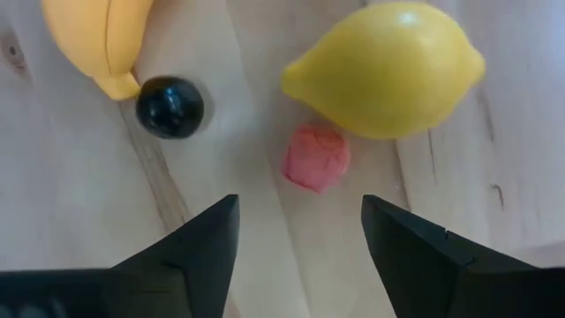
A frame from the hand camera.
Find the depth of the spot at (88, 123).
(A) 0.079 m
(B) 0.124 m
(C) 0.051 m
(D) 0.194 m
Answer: (B) 0.124 m
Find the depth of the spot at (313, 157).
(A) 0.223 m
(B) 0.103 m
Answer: (B) 0.103 m
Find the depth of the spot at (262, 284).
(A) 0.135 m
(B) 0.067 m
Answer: (A) 0.135 m
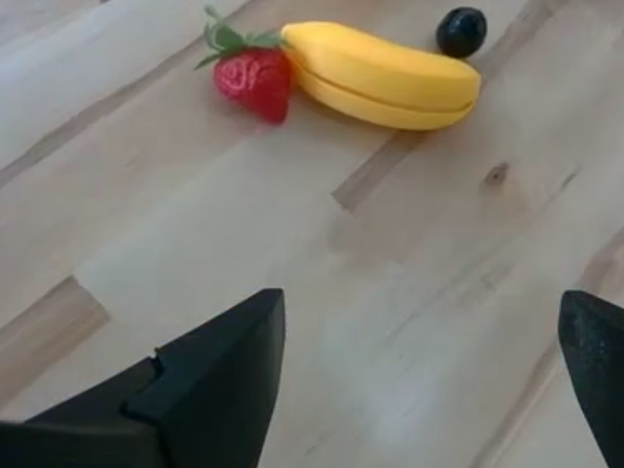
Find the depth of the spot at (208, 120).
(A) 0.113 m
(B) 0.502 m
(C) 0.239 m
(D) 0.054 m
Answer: (C) 0.239 m
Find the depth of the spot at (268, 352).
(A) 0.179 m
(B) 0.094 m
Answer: (B) 0.094 m
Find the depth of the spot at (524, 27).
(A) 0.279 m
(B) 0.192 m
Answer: (A) 0.279 m
